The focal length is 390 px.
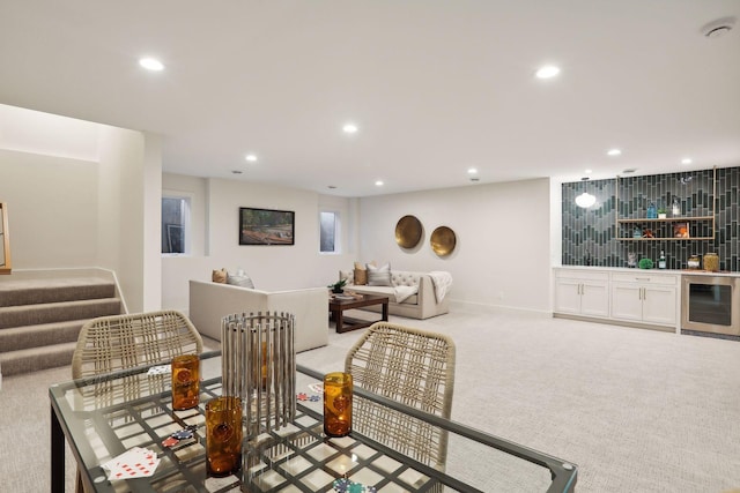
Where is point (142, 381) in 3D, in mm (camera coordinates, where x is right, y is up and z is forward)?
(-891, -531, 1518)

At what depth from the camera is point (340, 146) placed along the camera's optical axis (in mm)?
4438

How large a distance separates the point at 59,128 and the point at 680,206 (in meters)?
9.03

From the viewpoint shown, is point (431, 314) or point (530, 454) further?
point (431, 314)

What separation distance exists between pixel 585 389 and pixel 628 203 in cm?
426

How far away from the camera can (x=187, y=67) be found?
245 centimetres

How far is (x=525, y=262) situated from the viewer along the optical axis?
662 centimetres

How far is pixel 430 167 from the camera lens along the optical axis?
565cm

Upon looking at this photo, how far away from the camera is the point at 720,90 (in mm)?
2750

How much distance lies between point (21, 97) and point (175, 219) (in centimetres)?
373

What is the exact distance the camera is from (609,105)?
3.05 m

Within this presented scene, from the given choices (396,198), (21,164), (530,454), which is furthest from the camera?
(396,198)

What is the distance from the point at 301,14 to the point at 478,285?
6113 millimetres

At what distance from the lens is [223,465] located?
3.04 feet

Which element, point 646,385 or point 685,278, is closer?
point 646,385

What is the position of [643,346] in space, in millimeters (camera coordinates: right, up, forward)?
(3336, -1227, 4719)

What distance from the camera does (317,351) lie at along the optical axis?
14.4 feet

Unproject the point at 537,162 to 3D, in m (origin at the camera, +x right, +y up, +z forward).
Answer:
(2.23, 1.13, 5.16)

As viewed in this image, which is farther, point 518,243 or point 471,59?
point 518,243

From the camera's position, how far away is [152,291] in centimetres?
392

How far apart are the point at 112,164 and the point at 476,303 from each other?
20.0 ft

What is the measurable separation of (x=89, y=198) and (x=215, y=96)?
3.74 metres

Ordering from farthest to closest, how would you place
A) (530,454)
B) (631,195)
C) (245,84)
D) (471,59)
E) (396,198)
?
(396,198)
(631,195)
(245,84)
(471,59)
(530,454)
